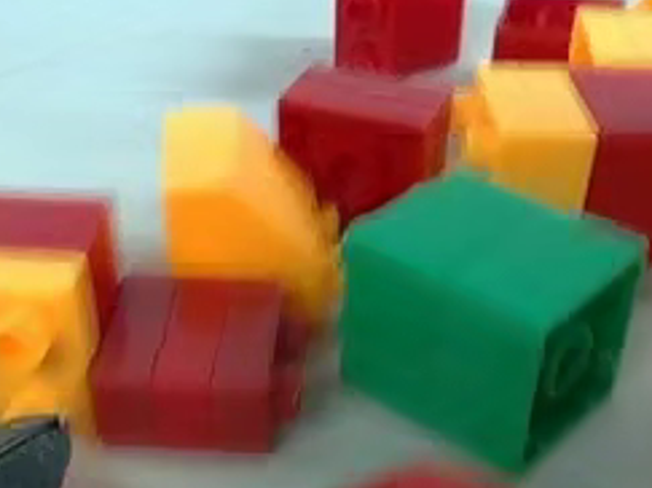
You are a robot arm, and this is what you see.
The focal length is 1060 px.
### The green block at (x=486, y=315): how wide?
About 2.1 inches.

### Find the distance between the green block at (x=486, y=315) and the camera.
Estimated at 6.7 inches.

